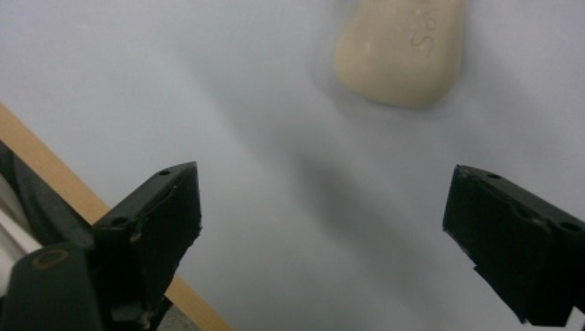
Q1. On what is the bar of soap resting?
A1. On a pale grey-white surface

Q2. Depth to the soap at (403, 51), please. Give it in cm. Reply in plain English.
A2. 11.3 cm or so.

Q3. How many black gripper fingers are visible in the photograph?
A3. Two black gripper fingers are visible.

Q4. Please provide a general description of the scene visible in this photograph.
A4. A cream-coloured bar of soap with lettering on it lies near the top of a smooth, pale grey-white surface, partly cut off by the edge of the photo. Two black gripper fingers reach in from the lower left and the right. A light wood-coloured edge runs along the surface at the lower left, with dark and pale items visible beyond it.

